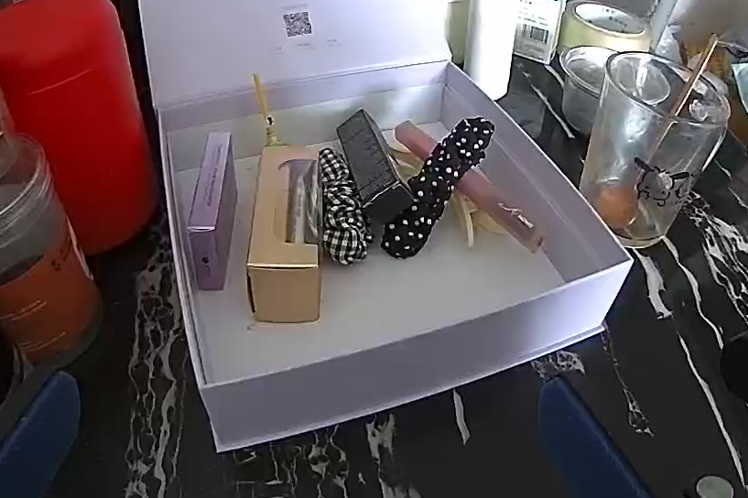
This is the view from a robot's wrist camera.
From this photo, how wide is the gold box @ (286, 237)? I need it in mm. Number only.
36
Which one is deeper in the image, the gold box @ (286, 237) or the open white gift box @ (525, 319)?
gold box
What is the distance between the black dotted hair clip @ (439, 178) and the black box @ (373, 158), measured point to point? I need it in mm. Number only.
44
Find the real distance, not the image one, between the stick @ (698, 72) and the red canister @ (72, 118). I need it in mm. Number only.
381
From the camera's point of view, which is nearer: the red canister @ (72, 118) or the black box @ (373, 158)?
red canister
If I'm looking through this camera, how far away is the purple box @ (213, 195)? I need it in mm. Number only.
307
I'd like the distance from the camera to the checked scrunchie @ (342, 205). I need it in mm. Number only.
328
